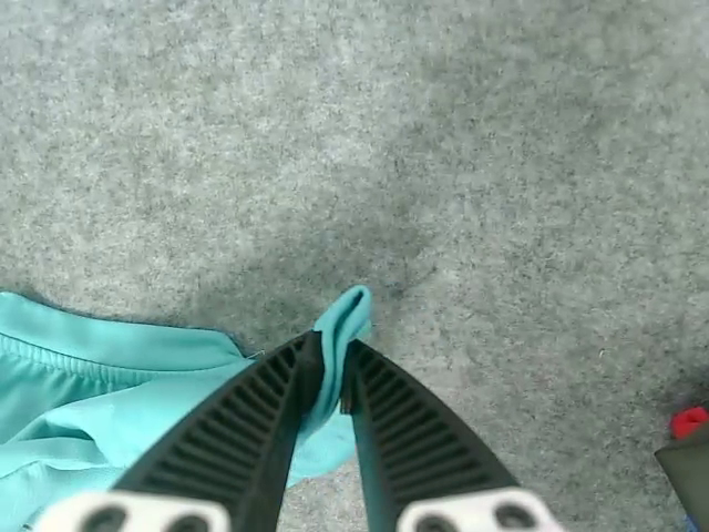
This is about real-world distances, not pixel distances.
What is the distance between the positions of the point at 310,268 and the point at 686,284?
0.161 m

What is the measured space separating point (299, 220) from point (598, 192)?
0.127 m

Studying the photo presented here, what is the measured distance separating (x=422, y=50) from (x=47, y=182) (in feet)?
0.567

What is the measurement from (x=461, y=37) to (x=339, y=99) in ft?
0.181

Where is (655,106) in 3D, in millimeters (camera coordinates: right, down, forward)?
(118, -65, 204)

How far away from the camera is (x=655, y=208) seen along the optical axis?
0.689ft

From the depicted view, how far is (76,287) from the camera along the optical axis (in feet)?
0.747

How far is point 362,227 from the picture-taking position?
0.217 meters

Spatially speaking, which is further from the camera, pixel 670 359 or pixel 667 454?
pixel 670 359

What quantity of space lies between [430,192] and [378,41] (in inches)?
2.56

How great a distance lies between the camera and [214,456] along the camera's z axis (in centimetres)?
8.7

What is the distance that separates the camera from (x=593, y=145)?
0.208m

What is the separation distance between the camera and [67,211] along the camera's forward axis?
0.223m

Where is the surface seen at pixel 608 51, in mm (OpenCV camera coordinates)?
(98, -87, 202)

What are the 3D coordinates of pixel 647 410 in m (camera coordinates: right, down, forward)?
(0.125, 0.064, 0.223)

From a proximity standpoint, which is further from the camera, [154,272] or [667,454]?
[154,272]

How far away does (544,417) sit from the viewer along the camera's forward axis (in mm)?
225

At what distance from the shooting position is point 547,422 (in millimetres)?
226

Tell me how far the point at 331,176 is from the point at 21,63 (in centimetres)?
14.3

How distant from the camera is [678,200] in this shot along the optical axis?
0.686ft
